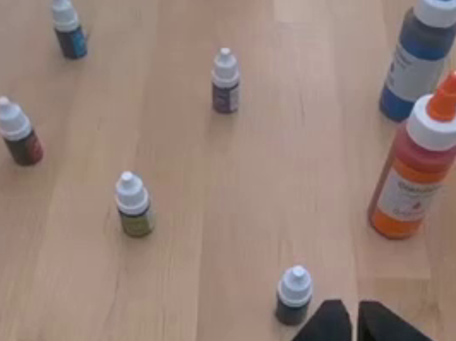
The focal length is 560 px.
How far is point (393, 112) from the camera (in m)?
0.402
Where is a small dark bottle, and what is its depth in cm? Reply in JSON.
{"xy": [21, 137], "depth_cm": 33.9}
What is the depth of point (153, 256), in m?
0.331
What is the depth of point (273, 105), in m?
0.406
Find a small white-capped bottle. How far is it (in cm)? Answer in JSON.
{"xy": [134, 204], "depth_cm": 31.2}
